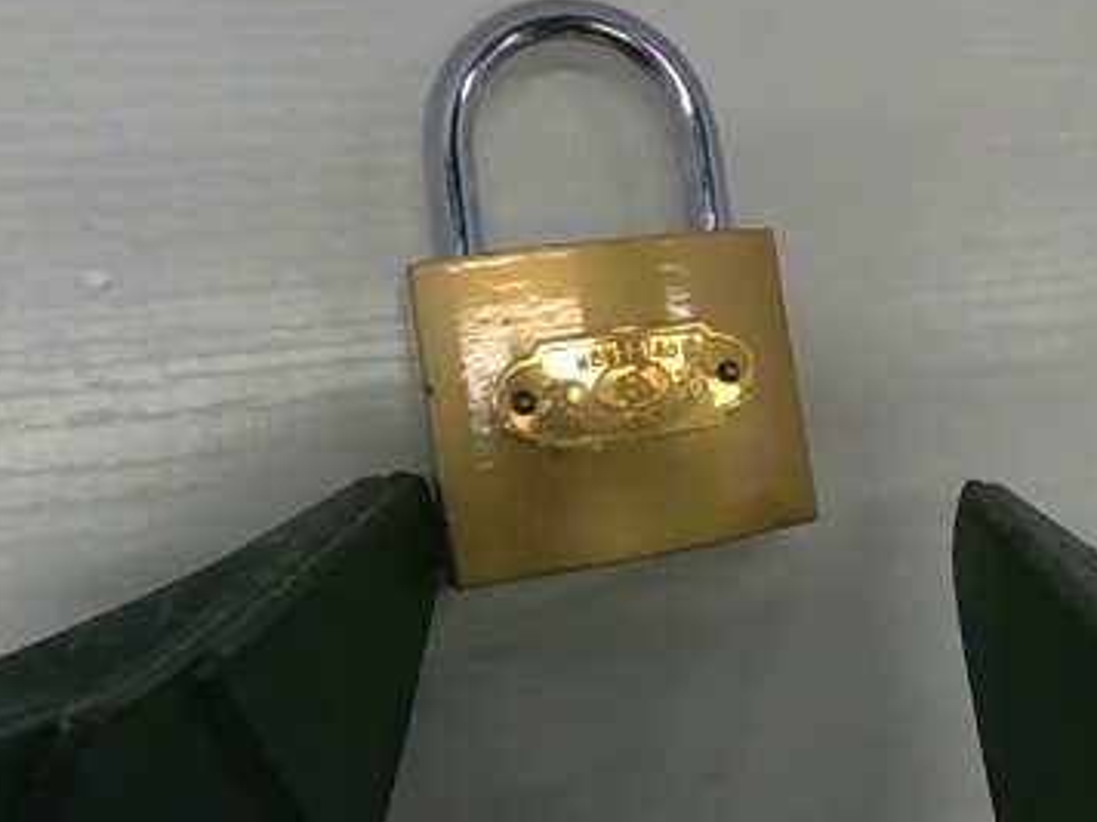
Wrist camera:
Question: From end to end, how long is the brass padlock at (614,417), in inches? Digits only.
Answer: 2.9

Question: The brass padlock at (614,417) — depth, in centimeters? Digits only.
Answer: 15.0

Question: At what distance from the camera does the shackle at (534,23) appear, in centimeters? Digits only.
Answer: 16.2

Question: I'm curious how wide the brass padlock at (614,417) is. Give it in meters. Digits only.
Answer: 0.047

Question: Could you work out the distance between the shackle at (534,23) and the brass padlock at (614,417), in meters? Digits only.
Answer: 0.055

